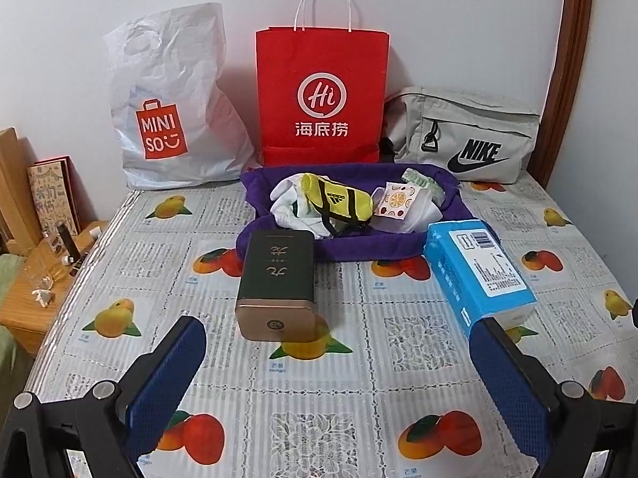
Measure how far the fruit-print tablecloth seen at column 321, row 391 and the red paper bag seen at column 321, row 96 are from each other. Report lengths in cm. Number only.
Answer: 46.7
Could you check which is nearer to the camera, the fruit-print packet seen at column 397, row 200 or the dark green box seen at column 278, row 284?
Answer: dark green box
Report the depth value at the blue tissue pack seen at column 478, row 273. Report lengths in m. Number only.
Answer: 0.364
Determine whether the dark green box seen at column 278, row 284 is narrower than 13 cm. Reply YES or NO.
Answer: YES.
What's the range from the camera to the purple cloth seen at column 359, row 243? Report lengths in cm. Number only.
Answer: 43.5
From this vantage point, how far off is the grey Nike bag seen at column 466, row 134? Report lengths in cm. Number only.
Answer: 59.7
